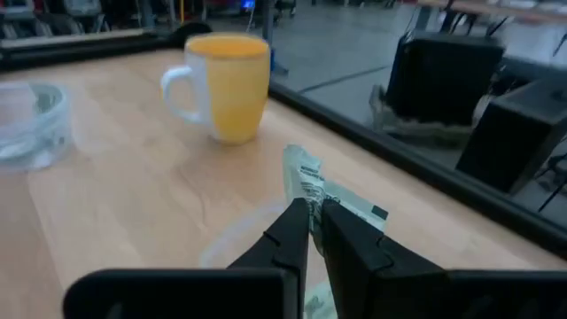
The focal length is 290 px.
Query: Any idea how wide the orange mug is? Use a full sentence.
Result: The span of the orange mug from edge to edge is 3.9 inches.
